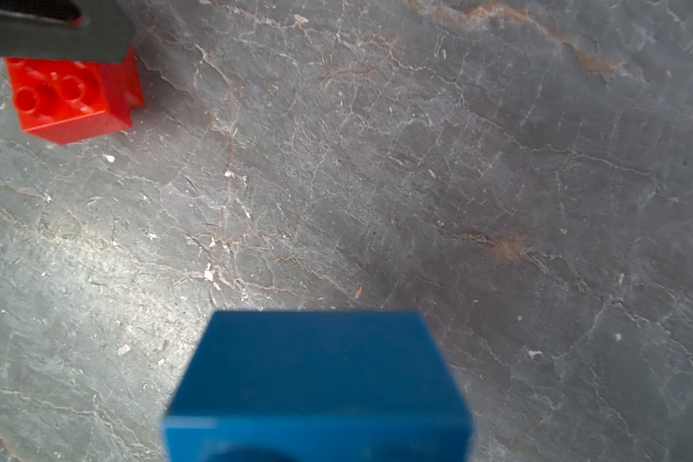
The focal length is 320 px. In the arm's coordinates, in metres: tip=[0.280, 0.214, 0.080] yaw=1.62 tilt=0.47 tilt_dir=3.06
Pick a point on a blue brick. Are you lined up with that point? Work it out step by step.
Blue brick: pixel (376, 431)
Where the gripper would land: (303, 339)
Offset right in the picture ≈ 0.007 m
Offset up in the picture ≈ 0.020 m (measured in the arm's xy plane; from this camera angle, the point appears below the landing spot)
Picture right, in the arm's axes = (cos(yaw), sin(yaw)) = (cos(1.62), sin(1.62)) = (-0.049, 0.999)
Picture up, in the arm's axes = (-sin(yaw), cos(yaw)) = (-0.999, -0.049)
Move = offset right × picture right + offset up × picture up = 0.007 × (-0.049, 0.999) + 0.020 × (-0.999, -0.049) = (-0.020, 0.006) m
Target = tip + move = (0.280, 0.214) + (-0.020, 0.006) = (0.260, 0.220) m
Distance to move = √((-0.020)² + 0.006²) = 0.021 m
Lined up (within 0.02 m)? 0.021 ≥ 0.02, so no
